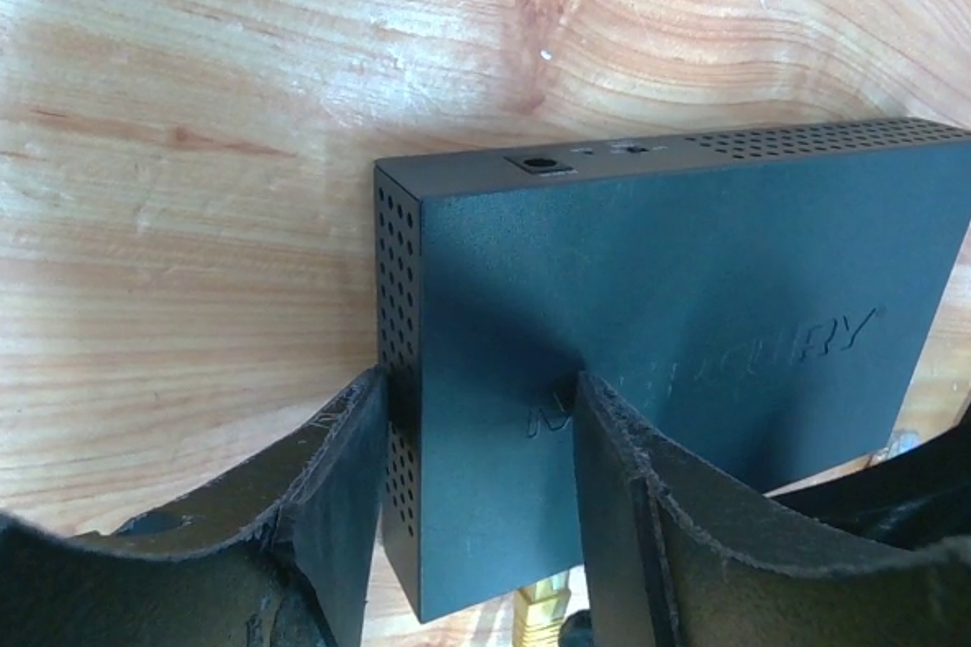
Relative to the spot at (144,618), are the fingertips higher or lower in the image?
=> higher
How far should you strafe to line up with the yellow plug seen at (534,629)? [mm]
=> right 15 mm
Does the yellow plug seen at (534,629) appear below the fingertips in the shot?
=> yes
